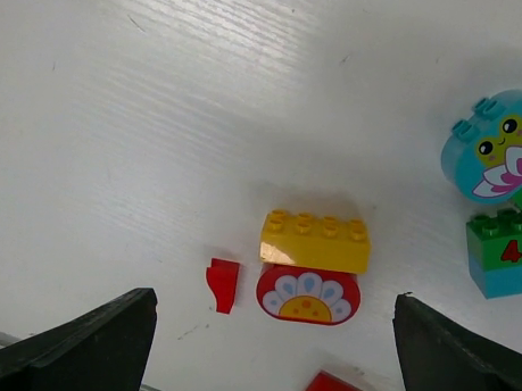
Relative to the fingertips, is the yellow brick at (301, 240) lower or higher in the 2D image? higher
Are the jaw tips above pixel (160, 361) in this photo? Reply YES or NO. YES
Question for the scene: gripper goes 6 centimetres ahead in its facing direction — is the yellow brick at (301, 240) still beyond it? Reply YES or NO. YES
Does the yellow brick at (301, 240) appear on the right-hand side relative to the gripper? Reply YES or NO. YES
